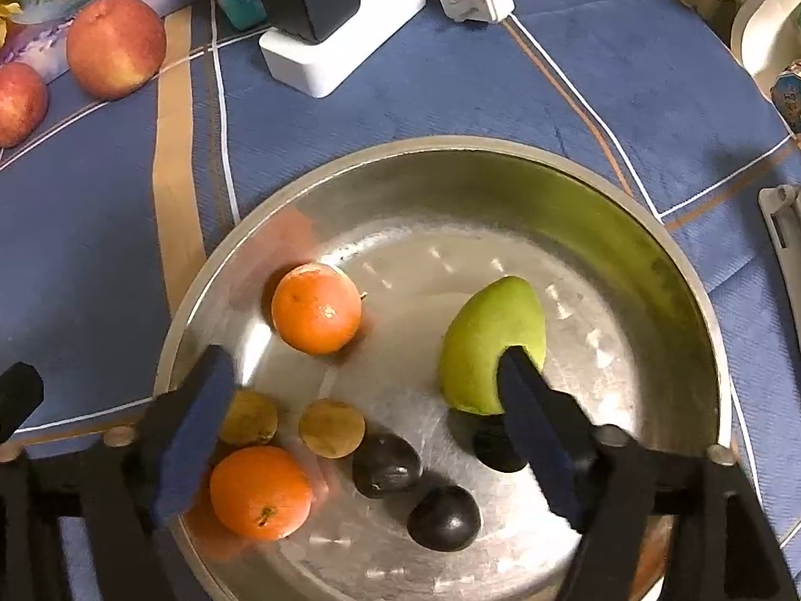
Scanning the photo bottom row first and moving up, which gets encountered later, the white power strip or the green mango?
the white power strip
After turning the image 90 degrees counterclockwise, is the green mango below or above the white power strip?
above
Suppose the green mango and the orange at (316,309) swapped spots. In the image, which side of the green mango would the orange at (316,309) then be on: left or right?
right
